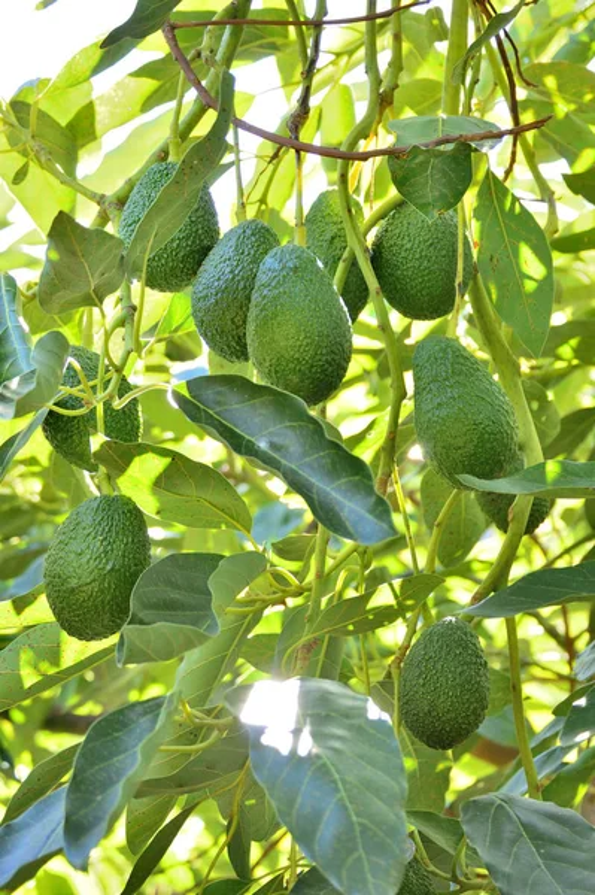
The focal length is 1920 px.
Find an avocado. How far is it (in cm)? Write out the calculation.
Location: (298, 325)
Edge pixels: (282, 246), (313, 403)
Size in pixels = √((313 - 282)² + (403 - 246)²) = 160 px
Actual size ≈ 10.1 cm
Depth = focal length × actual size / size in pixels = 1920 × 10.1 / 160 = 121.2 cm
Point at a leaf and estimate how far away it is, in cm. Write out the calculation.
Location: (291, 451)
Edge pixels: (191, 379), (392, 531)
Size in pixels = √((392 - 191)² + (531 - 379)²) = 252 px
Actual size ≈ 14.8 cm
Depth = focal length × actual size / size in pixels = 1920 × 14.8 / 252 = 112.8 cm
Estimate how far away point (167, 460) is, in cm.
127.1
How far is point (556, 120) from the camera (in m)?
1.613
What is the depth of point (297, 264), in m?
1.218
